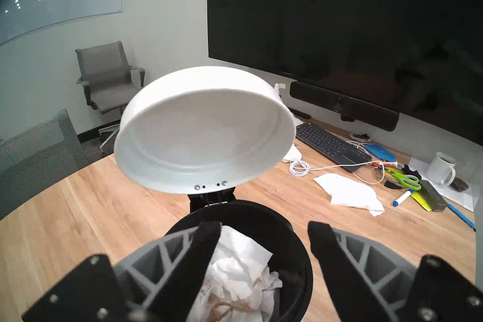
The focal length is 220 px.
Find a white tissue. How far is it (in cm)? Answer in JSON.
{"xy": [345, 191], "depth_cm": 65.2}
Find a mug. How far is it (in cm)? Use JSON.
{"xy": [440, 172], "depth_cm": 71.8}
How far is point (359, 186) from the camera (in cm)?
65.3
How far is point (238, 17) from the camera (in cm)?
95.8
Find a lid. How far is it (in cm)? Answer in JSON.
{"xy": [203, 129], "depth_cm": 23.5}
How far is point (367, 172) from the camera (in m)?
0.777
